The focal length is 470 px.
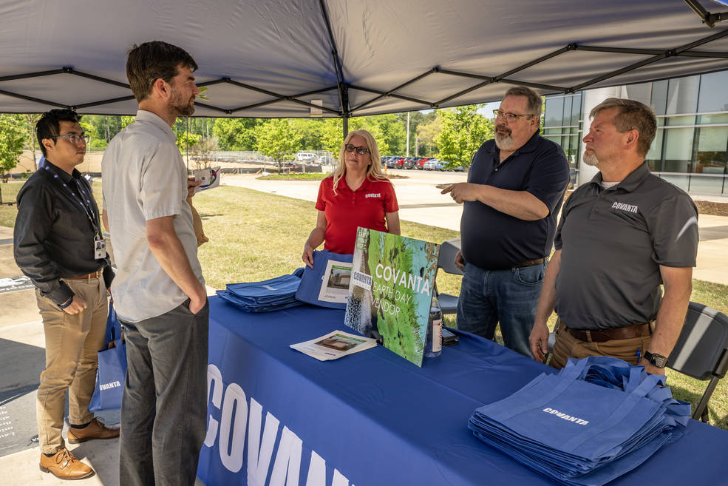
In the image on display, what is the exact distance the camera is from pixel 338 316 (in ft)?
7.28

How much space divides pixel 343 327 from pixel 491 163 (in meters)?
1.31

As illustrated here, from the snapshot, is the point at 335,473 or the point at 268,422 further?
the point at 268,422

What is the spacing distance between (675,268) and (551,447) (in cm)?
101

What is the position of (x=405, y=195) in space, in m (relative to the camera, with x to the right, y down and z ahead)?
(1.76, -2.01, 19.84)

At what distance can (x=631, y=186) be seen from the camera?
1.80m

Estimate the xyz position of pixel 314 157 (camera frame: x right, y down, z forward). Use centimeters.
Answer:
(-434, -745, 4088)

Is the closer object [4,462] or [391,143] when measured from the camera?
[4,462]

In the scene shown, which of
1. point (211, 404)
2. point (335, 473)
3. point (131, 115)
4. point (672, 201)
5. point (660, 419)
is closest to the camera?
point (660, 419)

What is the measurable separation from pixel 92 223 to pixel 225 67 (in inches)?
74.8

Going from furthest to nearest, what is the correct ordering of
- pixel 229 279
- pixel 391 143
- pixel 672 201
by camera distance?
pixel 391 143 > pixel 229 279 > pixel 672 201

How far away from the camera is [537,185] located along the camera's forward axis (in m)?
2.37

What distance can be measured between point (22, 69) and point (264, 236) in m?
7.34

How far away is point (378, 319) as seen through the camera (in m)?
1.84

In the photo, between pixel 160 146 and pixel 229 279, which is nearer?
pixel 160 146

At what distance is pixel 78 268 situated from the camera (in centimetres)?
250

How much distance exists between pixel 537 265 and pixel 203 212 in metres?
13.4

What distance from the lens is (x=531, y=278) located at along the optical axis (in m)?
2.55

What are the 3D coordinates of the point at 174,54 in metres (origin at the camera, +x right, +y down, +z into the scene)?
(-0.66, -0.66, 1.63)

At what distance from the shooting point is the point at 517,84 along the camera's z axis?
3.95 m

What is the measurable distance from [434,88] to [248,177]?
95.0 ft

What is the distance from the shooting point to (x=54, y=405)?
248 cm

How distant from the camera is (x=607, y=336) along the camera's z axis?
186cm
